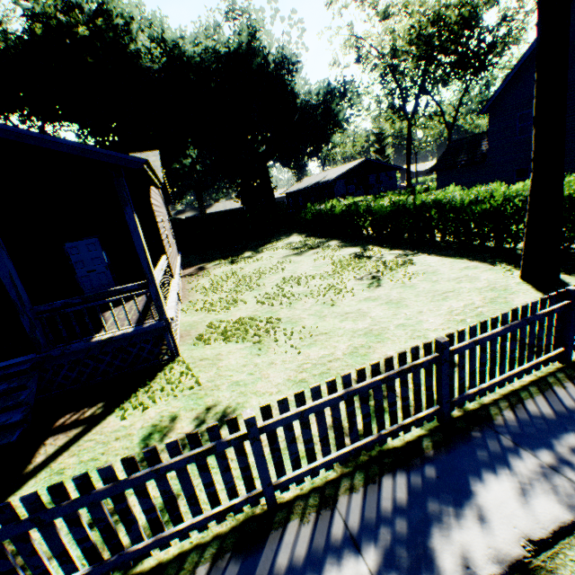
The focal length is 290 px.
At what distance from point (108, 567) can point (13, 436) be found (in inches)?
152

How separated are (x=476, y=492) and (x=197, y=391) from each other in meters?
4.65

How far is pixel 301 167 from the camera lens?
42.0m

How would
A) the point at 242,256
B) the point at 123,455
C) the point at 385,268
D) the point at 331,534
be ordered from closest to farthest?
the point at 331,534 → the point at 123,455 → the point at 385,268 → the point at 242,256

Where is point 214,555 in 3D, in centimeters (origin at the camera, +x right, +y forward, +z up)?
(-72, 283, -264)

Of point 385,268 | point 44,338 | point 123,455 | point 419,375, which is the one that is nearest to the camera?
point 419,375

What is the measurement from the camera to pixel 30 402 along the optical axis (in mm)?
5777

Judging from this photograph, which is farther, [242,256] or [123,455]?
[242,256]

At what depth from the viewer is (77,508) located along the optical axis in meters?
2.55

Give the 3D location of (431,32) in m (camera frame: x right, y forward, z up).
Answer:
(14.57, 29.05, 25.73)

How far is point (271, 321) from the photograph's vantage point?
27.6ft

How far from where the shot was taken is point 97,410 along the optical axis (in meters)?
5.70

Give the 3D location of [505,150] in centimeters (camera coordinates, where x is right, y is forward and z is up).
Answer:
(1591, 2100, 1001)

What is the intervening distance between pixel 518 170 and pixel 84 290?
2770 cm

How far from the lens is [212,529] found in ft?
10.4

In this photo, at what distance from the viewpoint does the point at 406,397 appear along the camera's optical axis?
368 cm

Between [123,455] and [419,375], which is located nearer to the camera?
[419,375]

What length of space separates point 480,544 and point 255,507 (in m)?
2.23

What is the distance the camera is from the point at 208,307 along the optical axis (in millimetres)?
10477

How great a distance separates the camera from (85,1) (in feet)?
95.8

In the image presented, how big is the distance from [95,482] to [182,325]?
5561mm

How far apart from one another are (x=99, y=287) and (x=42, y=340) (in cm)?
499

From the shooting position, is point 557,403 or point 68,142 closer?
point 557,403
